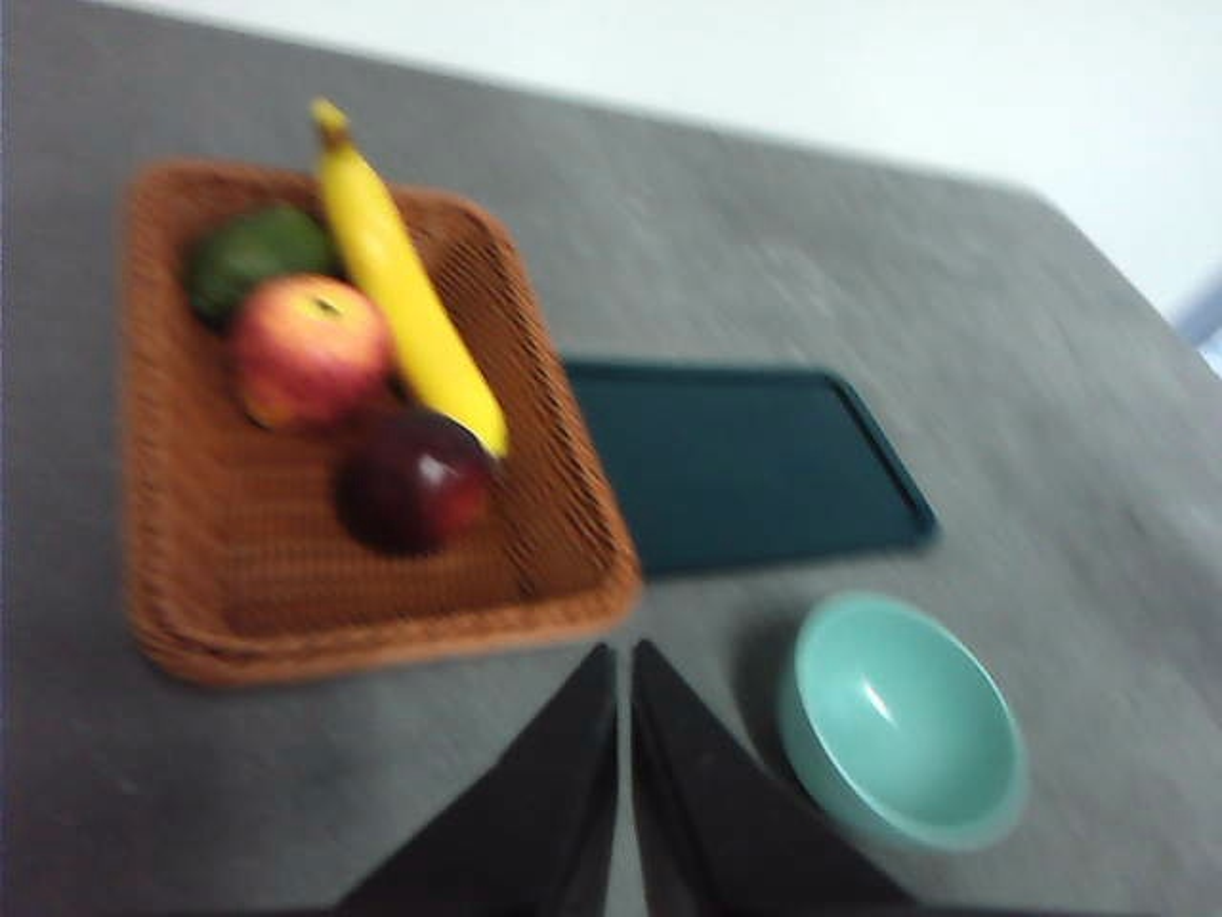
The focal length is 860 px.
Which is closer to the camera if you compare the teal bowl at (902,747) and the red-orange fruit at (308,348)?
the red-orange fruit
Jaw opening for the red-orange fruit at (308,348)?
around 6.7 cm
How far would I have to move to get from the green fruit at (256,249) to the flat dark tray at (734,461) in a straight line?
around 29.8 cm
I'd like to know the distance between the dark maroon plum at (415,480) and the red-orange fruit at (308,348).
around 7.6 cm
